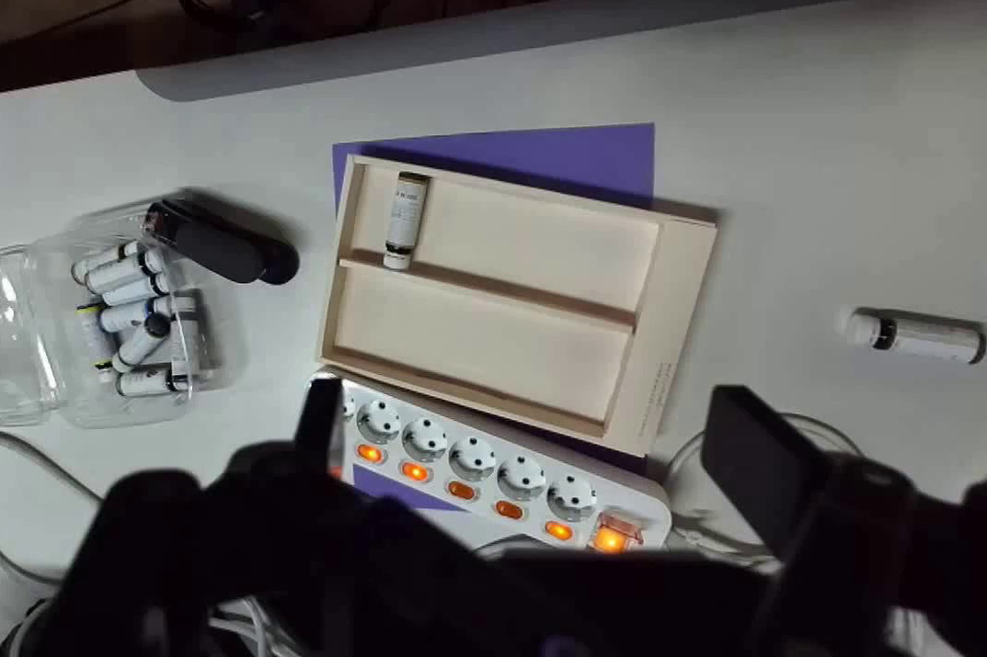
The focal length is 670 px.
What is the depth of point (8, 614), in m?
0.781
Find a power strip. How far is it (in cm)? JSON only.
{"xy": [432, 456], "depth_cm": 56.9}
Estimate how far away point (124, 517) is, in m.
0.100
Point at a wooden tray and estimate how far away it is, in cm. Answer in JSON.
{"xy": [527, 324], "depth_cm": 55.7}
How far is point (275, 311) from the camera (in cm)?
61.9
